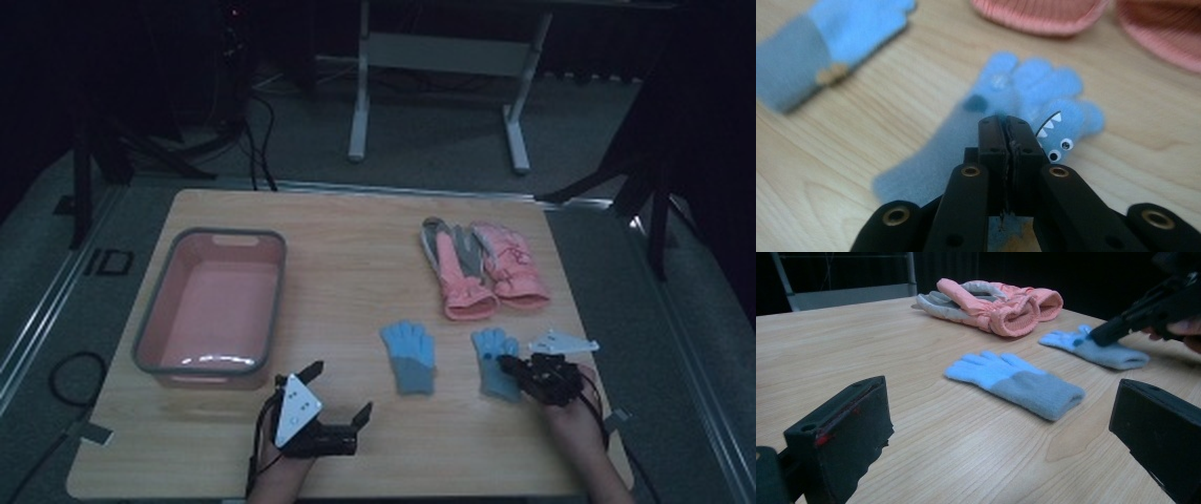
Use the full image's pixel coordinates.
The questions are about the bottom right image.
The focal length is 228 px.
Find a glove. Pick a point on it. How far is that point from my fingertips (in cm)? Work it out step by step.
Where the fingertips would meet: pixel (999, 391), depth ≈ 11.2 cm
Glove: pixel (1108, 355), depth ≈ 27.7 cm
Forward = object depth - fingertip depth = 27.7 - 11.2 = 16.5 cm
Right of the fingertips ≈ 14.9 cm
Down from the fingertips ≈ -3.4 cm
Distance = sqrt(forward^2 + right^2 + down^2) = sqrt(16.5^2 + 14.9^2 + (-3.4)^2) = 22.5 cm
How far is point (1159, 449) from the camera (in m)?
0.067
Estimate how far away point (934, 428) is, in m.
0.178
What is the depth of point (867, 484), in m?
0.136
